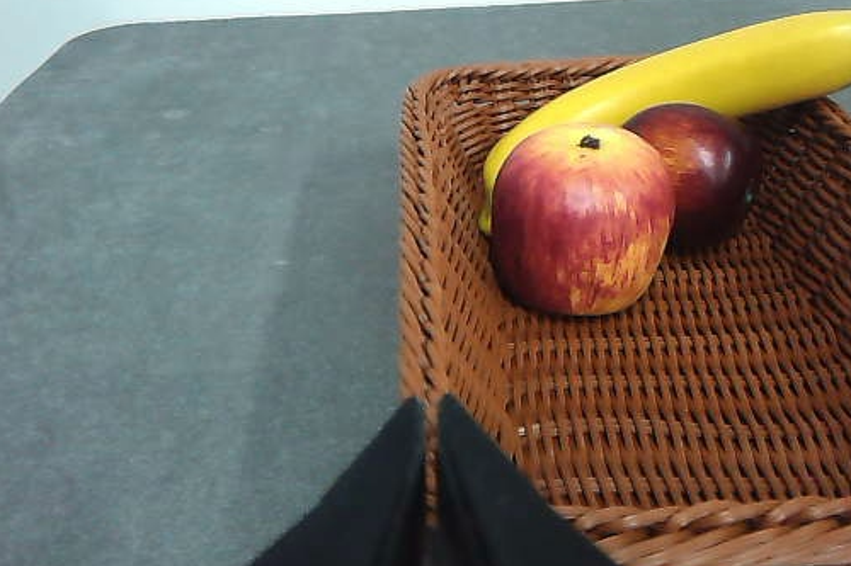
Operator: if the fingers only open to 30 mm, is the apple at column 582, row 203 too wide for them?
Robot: Yes.
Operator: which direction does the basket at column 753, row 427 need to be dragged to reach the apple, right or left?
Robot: Left.
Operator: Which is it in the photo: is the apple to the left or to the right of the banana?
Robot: Left.
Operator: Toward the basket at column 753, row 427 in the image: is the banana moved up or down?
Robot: Down.
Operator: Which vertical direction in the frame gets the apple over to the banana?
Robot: Up.
